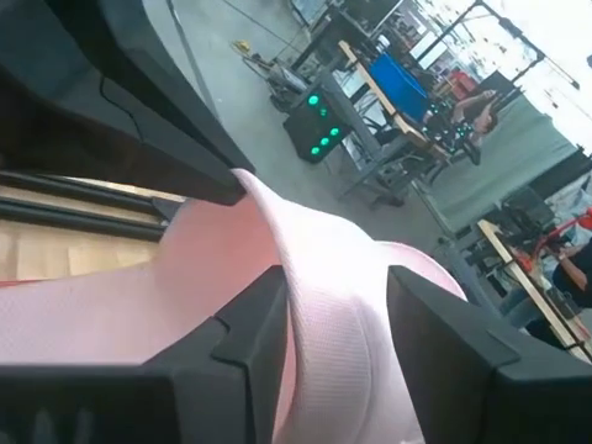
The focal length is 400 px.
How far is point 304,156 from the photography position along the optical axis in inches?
135.34

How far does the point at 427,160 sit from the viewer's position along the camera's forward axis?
11.852 ft

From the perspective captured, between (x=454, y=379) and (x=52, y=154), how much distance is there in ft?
0.389

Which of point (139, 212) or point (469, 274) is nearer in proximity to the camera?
point (139, 212)

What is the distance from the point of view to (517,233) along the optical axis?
9.962 ft

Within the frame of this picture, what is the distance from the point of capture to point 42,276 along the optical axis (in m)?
0.458

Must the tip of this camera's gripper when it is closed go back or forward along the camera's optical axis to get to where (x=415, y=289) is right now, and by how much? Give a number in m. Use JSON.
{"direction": "back", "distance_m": 0.021}

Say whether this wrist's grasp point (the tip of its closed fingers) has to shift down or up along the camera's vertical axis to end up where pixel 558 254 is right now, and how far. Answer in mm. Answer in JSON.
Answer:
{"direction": "down", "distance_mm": 224}

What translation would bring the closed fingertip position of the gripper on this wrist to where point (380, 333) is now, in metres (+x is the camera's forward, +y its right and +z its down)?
(0.004, 0.015, 0.014)

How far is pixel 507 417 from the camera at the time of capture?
56 mm

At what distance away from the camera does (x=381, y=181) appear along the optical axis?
380.3 cm

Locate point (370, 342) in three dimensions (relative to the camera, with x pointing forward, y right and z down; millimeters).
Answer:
(110, 20, 33)

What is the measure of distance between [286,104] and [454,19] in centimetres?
184.3

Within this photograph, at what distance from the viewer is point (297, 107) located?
354.4cm

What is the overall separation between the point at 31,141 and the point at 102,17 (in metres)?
0.040

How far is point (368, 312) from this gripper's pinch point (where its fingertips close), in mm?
13

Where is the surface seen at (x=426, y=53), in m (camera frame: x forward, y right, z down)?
(3.939, 1.284, -1.661)

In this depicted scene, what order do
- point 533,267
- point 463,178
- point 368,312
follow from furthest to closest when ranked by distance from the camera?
point 463,178
point 533,267
point 368,312

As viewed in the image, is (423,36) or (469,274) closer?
(469,274)

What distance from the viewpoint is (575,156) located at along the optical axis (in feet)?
14.686

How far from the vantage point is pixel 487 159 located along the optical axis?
4.778 metres

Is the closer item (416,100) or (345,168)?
(416,100)

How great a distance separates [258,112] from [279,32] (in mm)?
2132

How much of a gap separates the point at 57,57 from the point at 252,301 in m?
0.075

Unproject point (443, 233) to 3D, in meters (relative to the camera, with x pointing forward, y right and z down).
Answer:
(4.962, 1.819, 0.143)

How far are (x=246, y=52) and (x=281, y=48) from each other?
2.864 feet

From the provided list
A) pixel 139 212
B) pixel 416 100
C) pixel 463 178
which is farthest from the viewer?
pixel 463 178
